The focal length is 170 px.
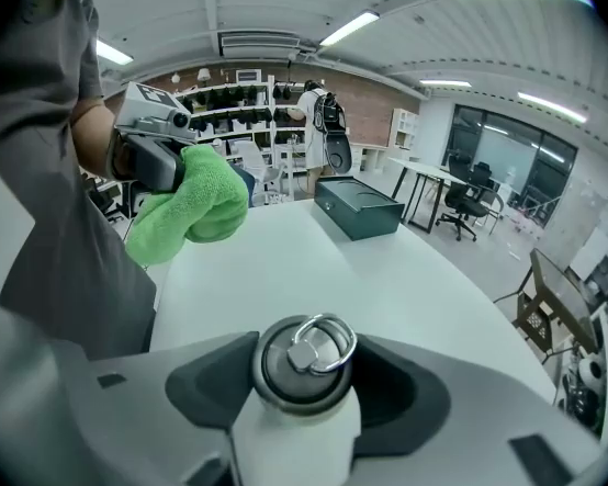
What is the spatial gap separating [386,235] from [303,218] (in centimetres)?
22.7

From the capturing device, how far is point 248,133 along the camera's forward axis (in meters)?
2.85

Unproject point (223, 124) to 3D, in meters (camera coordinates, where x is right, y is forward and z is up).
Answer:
(-1.476, 2.550, 2.204)

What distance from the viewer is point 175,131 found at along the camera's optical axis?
0.490ft

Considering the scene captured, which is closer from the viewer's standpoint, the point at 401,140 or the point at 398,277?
the point at 398,277

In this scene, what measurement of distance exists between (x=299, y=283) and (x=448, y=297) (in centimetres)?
28.5

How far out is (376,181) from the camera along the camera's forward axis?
11.805 ft

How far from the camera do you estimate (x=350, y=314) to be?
23.0 centimetres

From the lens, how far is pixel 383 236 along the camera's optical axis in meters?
0.40

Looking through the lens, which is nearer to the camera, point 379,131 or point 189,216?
point 189,216

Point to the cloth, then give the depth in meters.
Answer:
[191, 198], 0.101 meters

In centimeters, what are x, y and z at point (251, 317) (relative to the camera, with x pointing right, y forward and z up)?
(-7.9, 22.8, -11.1)

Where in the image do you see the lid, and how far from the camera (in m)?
(291,381), 0.068 m

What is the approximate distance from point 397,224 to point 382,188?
3.38 metres

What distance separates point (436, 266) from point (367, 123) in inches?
198.05

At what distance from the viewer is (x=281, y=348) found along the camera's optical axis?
0.259ft

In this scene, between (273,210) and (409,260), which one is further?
(273,210)

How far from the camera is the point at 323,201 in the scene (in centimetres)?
49.0

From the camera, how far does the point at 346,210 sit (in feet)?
1.25
